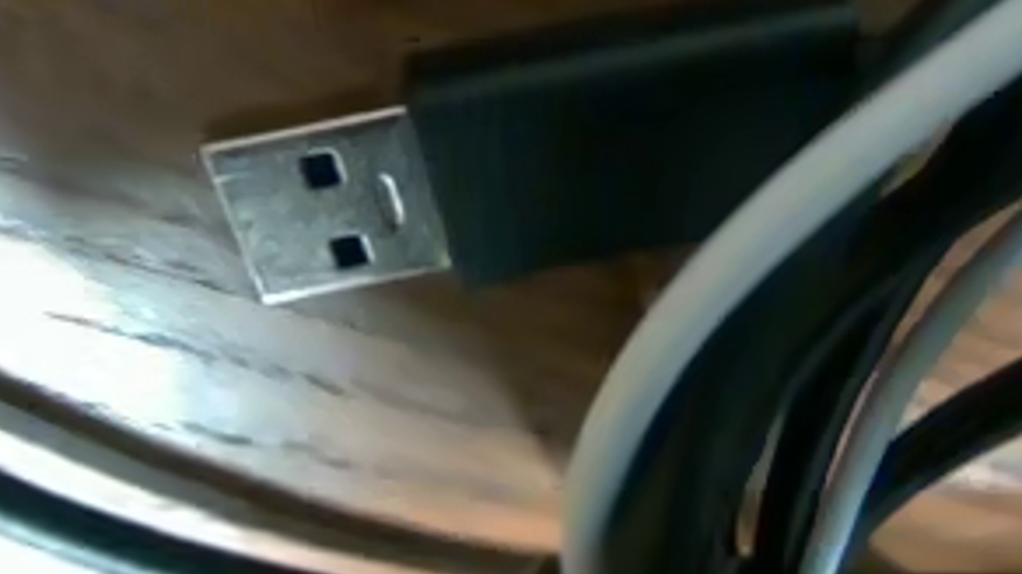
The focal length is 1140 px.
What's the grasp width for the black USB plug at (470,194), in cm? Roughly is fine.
2
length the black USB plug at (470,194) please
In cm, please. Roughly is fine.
4
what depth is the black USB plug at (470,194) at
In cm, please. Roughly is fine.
8
